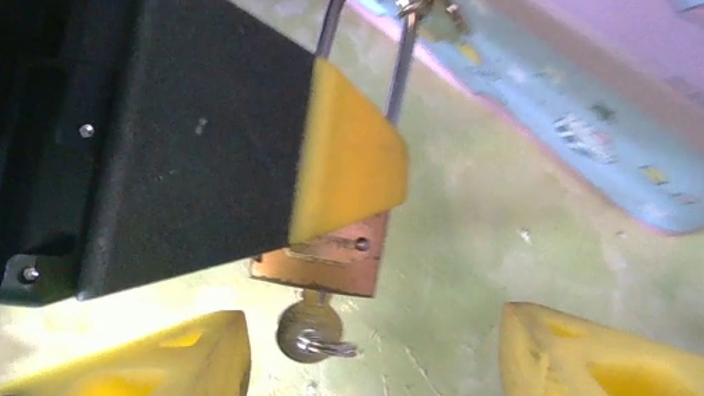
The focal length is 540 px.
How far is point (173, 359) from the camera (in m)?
0.073
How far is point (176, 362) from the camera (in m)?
0.072
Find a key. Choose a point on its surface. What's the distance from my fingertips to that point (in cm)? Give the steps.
Where the fingertips would meet: pixel (374, 332), depth ≈ 9.3 cm
Key: pixel (308, 331), depth ≈ 13.0 cm
Ahead = object depth - fingertip depth = 13.0 - 9.3 = 3.7 cm
Right of the fingertips ≈ -1.5 cm
Down from the fingertips ≈ 1.4 cm
Straight-line distance = sqrt(ahead^2 + right^2 + down^2) = sqrt(3.7^2 + (-1.5)^2 + 1.4^2) = 4.2 cm
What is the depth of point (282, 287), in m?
0.165
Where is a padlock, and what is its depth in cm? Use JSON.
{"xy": [326, 266], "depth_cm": 12.2}
